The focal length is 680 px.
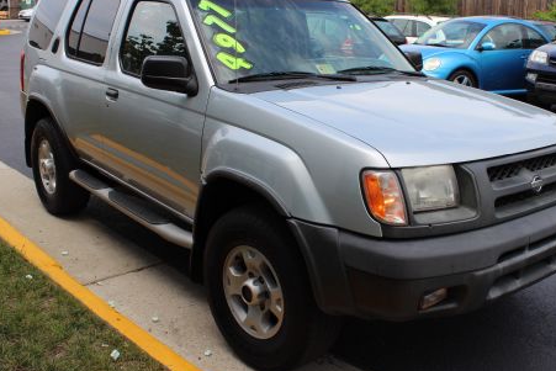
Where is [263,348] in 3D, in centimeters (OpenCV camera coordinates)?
(-7, 79, 335)

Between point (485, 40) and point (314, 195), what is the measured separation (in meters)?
9.70

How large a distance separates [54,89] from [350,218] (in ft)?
11.1

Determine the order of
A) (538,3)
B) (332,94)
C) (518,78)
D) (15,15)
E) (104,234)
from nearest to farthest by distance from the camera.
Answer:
(332,94) < (104,234) < (518,78) < (538,3) < (15,15)

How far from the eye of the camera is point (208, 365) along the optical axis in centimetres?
352

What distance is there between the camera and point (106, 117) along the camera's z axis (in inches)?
182

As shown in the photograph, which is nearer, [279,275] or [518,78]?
[279,275]

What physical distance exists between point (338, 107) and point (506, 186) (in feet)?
2.87

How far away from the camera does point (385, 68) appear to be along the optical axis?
432cm

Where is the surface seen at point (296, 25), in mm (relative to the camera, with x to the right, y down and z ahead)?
(113, -985, 4138)

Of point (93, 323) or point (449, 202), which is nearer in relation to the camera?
point (449, 202)

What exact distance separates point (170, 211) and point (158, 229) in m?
0.13

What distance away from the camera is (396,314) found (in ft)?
9.21

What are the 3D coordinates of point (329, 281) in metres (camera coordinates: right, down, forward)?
(0.22, 0.41, 2.89)

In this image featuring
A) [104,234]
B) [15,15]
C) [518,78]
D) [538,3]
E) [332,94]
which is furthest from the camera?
[15,15]

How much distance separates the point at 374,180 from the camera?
9.19ft

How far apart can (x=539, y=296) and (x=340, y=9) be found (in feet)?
7.55

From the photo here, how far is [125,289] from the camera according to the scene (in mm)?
4410

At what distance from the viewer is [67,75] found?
521 cm

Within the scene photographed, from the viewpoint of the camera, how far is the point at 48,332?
144 inches

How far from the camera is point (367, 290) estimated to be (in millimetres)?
2803

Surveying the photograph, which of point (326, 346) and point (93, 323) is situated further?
point (93, 323)

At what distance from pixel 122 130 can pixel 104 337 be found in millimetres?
1398
